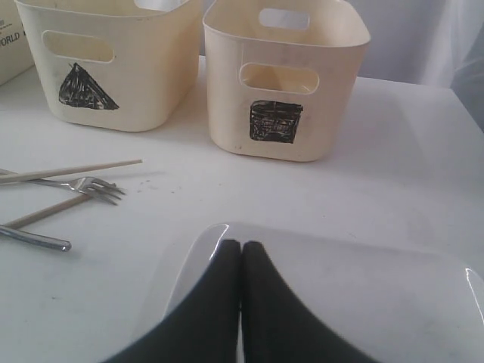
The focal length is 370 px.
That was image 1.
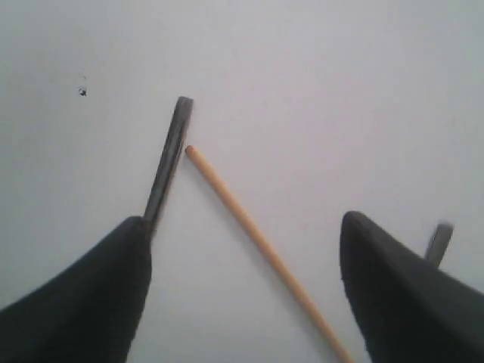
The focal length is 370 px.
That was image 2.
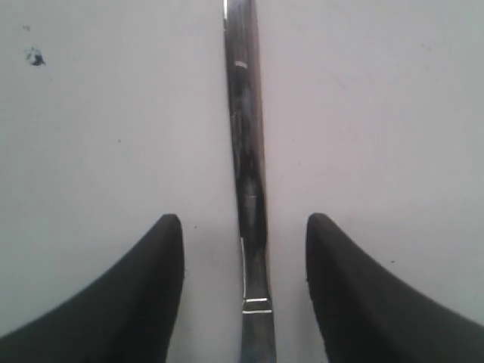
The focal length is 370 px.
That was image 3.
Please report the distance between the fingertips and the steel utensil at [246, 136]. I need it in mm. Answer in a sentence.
It's 46 mm.
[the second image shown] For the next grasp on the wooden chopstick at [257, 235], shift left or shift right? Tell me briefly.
right
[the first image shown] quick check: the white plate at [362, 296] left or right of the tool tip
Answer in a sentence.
The answer is right.
